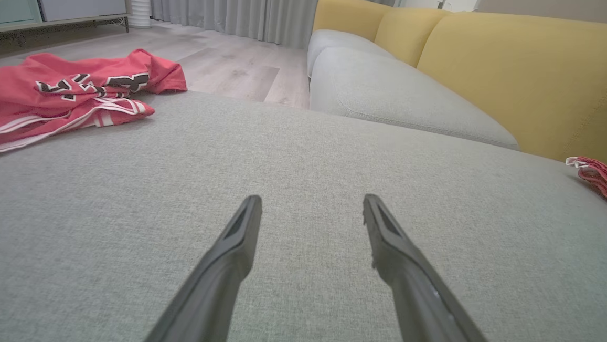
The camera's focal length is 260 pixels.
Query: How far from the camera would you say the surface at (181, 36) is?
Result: Roughly 278.9 centimeters.
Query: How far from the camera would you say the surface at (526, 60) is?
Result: Roughly 78.0 centimeters.
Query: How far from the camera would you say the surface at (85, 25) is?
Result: Roughly 238.6 centimeters.
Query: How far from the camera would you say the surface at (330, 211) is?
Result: Roughly 23.2 centimeters.
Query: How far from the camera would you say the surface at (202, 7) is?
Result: Roughly 335.2 centimeters.
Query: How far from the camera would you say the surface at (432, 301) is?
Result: Roughly 5.8 centimeters.
